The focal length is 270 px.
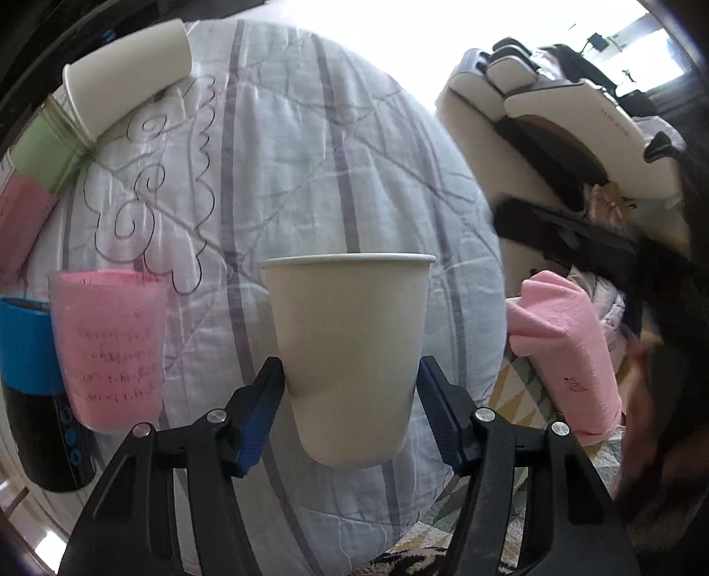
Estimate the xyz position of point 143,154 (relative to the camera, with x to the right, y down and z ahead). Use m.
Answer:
(-0.135, -0.090, 0.125)

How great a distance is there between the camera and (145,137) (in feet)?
0.410

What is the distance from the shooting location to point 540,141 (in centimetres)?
103.3

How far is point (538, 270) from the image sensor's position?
1.160 m

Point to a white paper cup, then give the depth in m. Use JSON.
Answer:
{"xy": [350, 355], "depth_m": 0.089}

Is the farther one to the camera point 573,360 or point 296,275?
point 573,360

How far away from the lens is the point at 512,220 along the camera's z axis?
97mm

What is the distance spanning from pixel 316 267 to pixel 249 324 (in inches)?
2.95

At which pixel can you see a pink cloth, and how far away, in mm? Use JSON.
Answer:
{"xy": [563, 355], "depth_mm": 461}

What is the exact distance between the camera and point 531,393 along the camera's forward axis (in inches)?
24.19

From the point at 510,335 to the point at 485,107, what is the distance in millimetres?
1287

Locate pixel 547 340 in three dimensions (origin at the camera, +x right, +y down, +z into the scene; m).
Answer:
(0.440, 0.108, 0.480)

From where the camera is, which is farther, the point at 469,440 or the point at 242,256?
the point at 242,256

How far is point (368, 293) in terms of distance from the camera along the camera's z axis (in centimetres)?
8.4

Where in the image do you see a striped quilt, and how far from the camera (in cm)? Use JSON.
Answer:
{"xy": [310, 169], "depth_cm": 15.2}

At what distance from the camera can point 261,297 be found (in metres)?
0.141

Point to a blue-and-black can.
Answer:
[31,390]

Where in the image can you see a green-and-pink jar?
(36,173)

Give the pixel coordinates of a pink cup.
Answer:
[109, 350]

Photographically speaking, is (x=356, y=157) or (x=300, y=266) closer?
(x=300, y=266)

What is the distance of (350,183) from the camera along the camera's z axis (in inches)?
6.16

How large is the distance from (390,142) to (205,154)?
0.398ft

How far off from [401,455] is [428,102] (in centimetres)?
147.1
